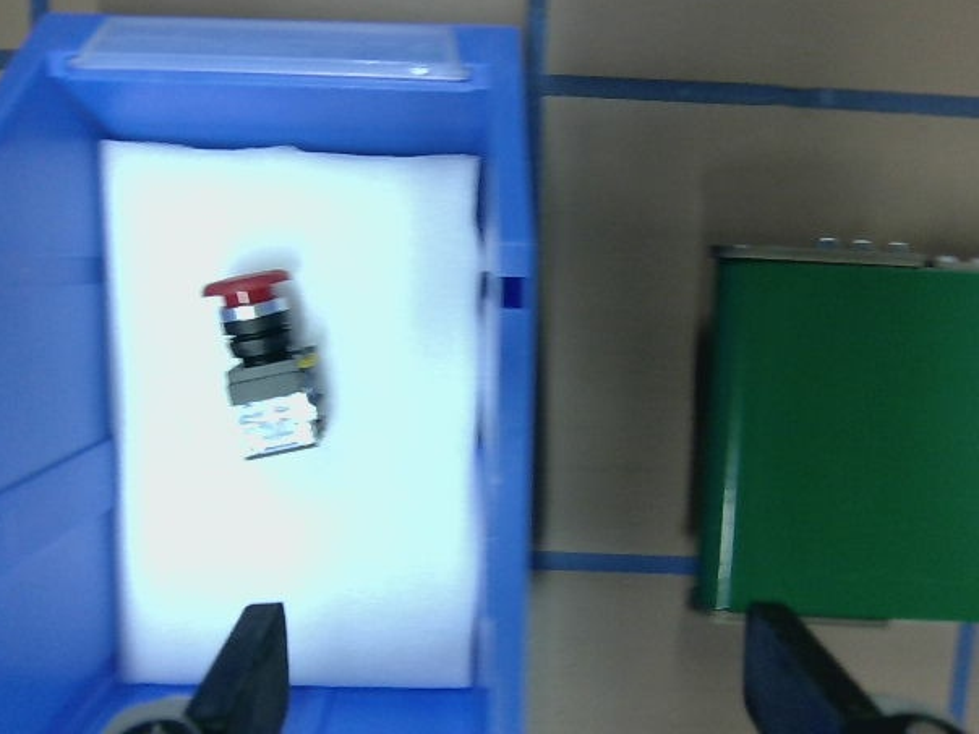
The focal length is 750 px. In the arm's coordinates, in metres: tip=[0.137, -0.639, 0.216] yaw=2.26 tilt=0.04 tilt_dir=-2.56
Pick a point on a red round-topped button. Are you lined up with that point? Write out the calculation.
Red round-topped button: pixel (242, 289)
Where the gripper would land: (501, 493)
Gap right in the image ≈ -0.107 m
Gap up in the image ≈ 0.073 m
Image right, in the arm's axes = (cos(yaw), sin(yaw)) = (cos(2.26), sin(2.26)) = (-0.636, 0.772)
Image up, in the arm's axes = (-sin(yaw), cos(yaw)) = (-0.772, -0.636)
Move = gap right * image right + gap up * image up = -0.107 * (-0.636, 0.772) + 0.073 * (-0.772, -0.636) = (0.012, -0.129) m
New position = tip + move = (0.137, -0.639) + (0.012, -0.129) = (0.149, -0.768) m
Length of the move = sqrt(0.012^2 + (-0.129)^2) = 0.130 m
Lined up (within 0.02 m)? 0.130 >= 0.02, so no
